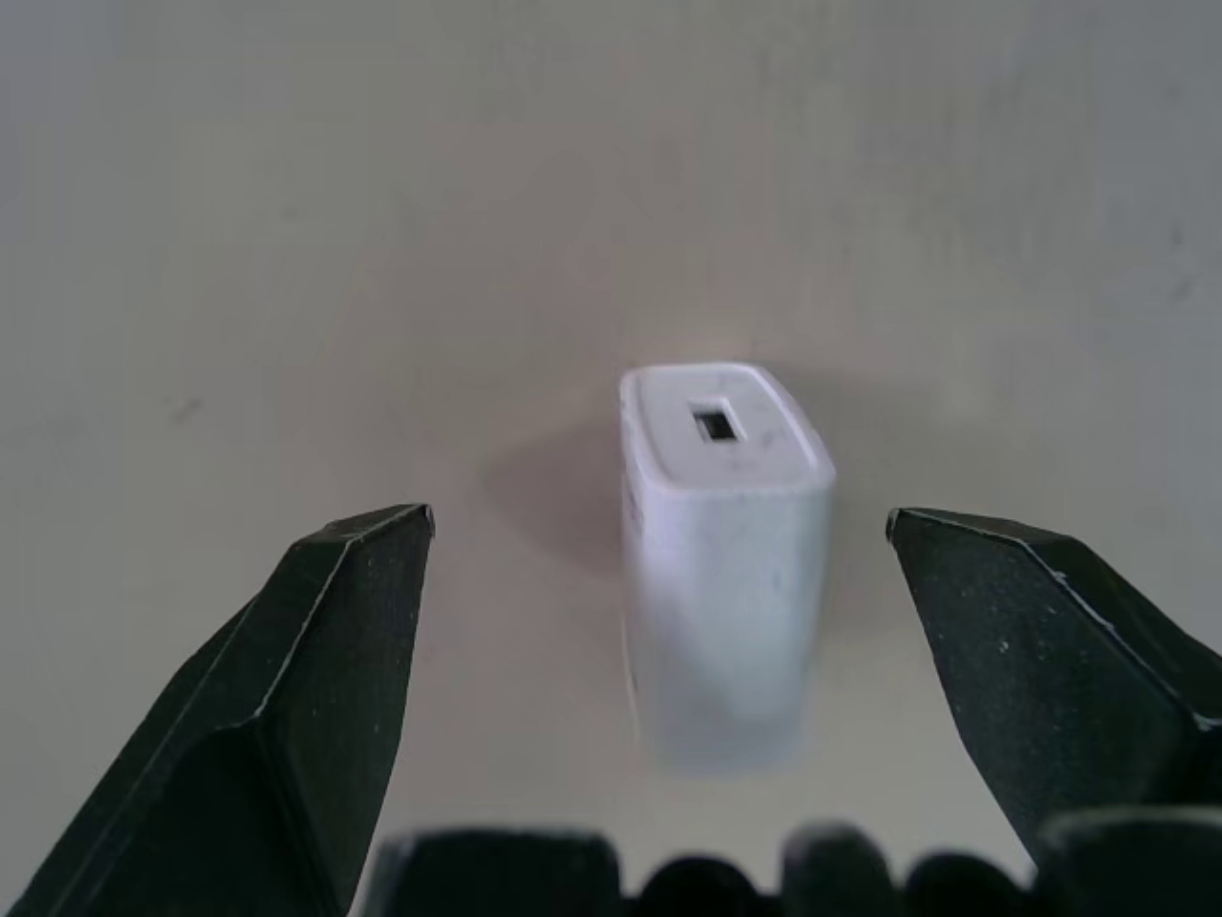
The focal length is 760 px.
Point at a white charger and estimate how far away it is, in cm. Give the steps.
Position in the image: (728, 467)
Edges: (629, 569), (826, 565)
Apparent size = sqrt((826 - 629)**2 + (569 - 565)**2) = 197 px
Actual size ~ 2.2 cm
Distance = focal length * actual size / apparent size = 760 * 2.2 / 197 = 8.5 cm
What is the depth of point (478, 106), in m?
0.104
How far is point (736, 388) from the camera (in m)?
0.100
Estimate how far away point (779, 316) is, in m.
0.122
